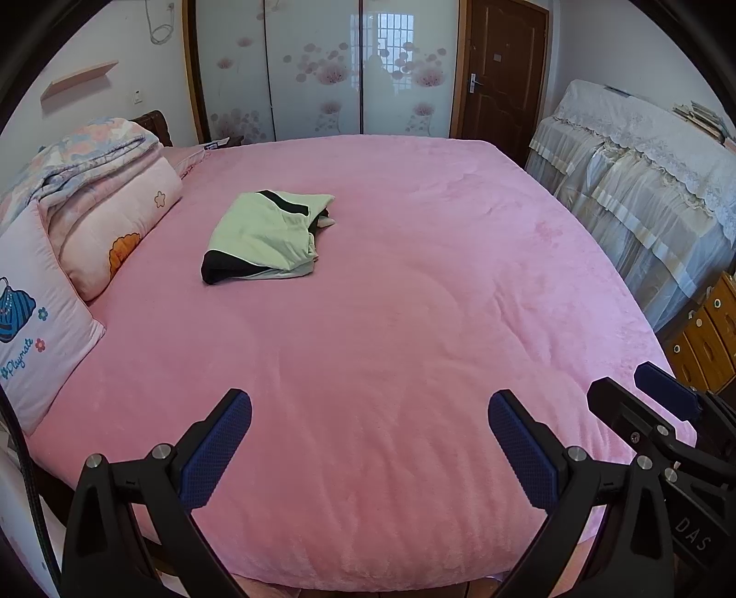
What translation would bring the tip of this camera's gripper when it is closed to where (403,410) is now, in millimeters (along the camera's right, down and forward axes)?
(52, 98, 233)

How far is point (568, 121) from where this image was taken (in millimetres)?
1156

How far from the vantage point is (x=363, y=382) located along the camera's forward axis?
1.296ft

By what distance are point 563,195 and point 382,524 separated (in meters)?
1.771

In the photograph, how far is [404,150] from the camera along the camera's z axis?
45.24 inches

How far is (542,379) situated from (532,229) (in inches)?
19.38

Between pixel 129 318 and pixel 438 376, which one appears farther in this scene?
pixel 129 318

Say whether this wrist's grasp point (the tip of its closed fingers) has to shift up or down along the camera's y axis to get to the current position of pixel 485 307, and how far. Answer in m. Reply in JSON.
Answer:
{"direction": "up", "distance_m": 0.043}

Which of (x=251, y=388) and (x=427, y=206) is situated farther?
(x=427, y=206)

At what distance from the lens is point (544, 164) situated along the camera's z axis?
1.467 m

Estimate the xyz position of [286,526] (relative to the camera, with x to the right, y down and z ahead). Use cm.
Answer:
(-9.4, 25.8, 25.7)

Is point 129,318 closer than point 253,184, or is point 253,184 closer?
point 129,318

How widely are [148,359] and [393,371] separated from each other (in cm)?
44.6

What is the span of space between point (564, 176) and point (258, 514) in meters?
1.933

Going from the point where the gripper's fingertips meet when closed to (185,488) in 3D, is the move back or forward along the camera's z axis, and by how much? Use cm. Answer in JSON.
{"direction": "back", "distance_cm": 7.4}

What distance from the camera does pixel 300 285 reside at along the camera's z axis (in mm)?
533

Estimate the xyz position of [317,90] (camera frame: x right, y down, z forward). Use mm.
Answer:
(-357, -1658, 1626)

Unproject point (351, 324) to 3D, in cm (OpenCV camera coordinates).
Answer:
(-2.2, 2.2, 46.6)

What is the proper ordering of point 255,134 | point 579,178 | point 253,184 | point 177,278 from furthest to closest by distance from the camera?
point 255,134, point 579,178, point 253,184, point 177,278

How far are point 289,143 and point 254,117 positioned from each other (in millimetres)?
949

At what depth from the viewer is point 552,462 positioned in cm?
5.9

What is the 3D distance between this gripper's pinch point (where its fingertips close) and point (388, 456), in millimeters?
243

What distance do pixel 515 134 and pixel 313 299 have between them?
308.3 cm

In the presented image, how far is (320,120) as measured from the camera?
181.9cm

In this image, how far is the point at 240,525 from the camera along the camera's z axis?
0.251m

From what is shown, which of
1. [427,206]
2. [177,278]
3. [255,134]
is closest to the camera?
[177,278]

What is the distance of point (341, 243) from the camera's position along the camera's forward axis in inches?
24.69
